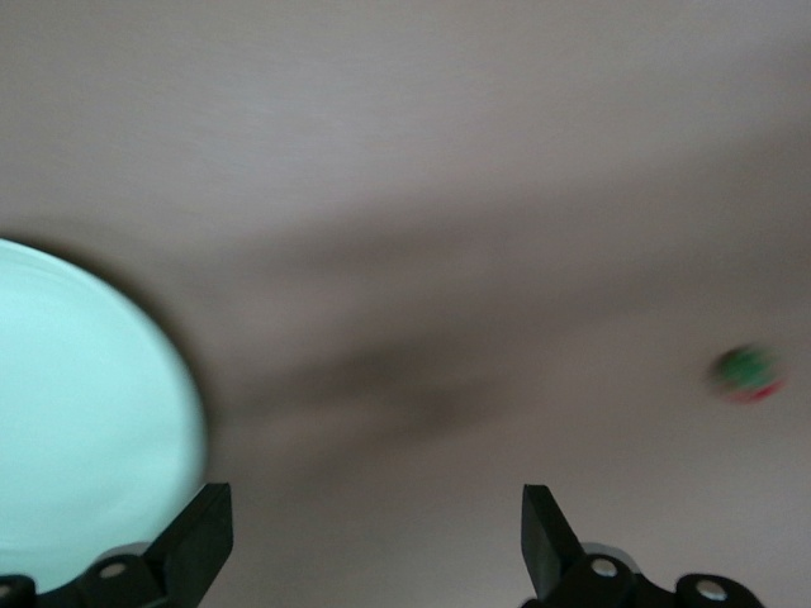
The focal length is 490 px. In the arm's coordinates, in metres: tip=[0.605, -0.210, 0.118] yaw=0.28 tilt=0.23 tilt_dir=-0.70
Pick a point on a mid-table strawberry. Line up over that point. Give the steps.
Mid-table strawberry: pixel (747, 370)
Where the gripper would land: (363, 357)
Error right in the image ≈ 0.253 m
Error up in the image ≈ -0.027 m
Image right, in the arm's axes = (cos(yaw), sin(yaw)) = (cos(0.28), sin(0.28)) = (0.961, 0.276)
Image up, in the arm's axes = (-sin(yaw), cos(yaw)) = (-0.276, 0.961)
Move = error right · image right + error up · image up = 0.253 · (0.961, 0.276) + (-0.027) · (-0.276, 0.961) = (0.251, 0.044) m
Goal = tip + move = (0.605, -0.210) + (0.251, 0.044) = (0.856, -0.166) m
Length of the move = √(0.251² + 0.044²) = 0.255 m
Lined up to begin with (within 0.02 m)? 0.255 ≥ 0.02, so no
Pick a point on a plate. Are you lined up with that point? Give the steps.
Plate: pixel (76, 419)
Where the gripper would land: (363, 357)
Error right in the image ≈ -0.156 m
Error up in the image ≈ -0.023 m
Image right, in the arm's axes = (cos(yaw), sin(yaw)) = (cos(0.28), sin(0.28)) = (0.961, 0.276)
Image up, in the arm's axes = (-sin(yaw), cos(yaw)) = (-0.276, 0.961)
Move = error right · image right + error up · image up = -0.156 · (0.961, 0.276) + (-0.023) · (-0.276, 0.961) = (-0.144, -0.065) m
Goal = tip + move = (0.605, -0.210) + (-0.144, -0.065) = (0.461, -0.275) m
Length of the move = √((-0.144)² + (-0.065)²) = 0.158 m
Lined up (within 0.02 m)? 0.158 ≥ 0.02, so no
